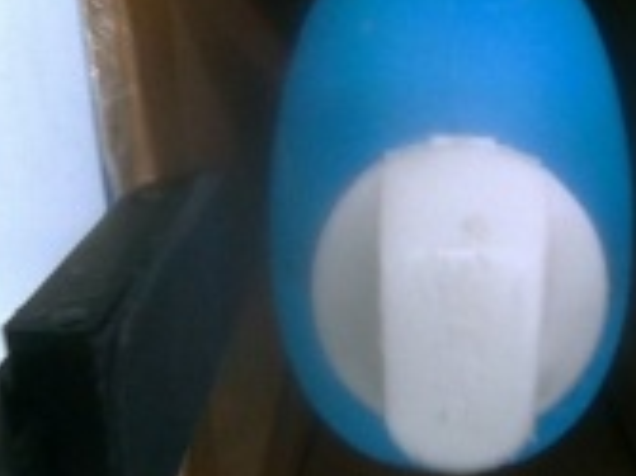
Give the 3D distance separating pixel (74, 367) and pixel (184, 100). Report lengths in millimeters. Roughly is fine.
86 mm
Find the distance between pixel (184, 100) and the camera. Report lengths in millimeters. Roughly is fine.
148 mm
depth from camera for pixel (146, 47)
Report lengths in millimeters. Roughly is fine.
131 mm
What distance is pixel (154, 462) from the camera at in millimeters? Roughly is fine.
79 mm
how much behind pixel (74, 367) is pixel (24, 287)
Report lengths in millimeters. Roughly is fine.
244 mm
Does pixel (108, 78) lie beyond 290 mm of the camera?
No
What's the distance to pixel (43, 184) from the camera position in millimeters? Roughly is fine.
304 mm
